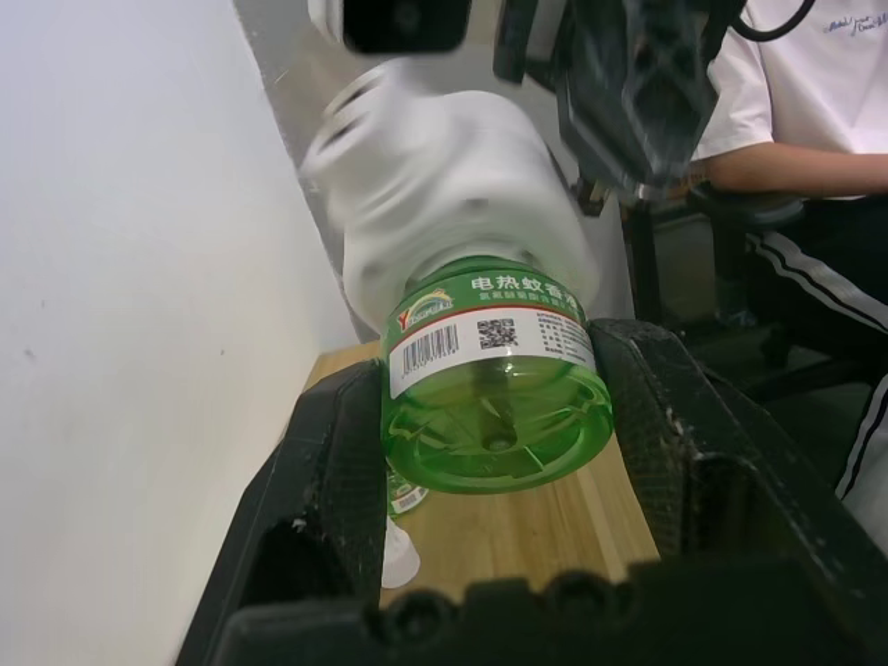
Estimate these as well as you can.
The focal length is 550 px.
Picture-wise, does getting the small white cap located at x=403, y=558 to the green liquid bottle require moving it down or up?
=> up
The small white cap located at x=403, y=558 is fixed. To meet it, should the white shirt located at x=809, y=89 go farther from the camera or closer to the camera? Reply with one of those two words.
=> closer
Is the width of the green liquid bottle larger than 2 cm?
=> yes
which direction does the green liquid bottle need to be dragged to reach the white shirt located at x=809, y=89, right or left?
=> right
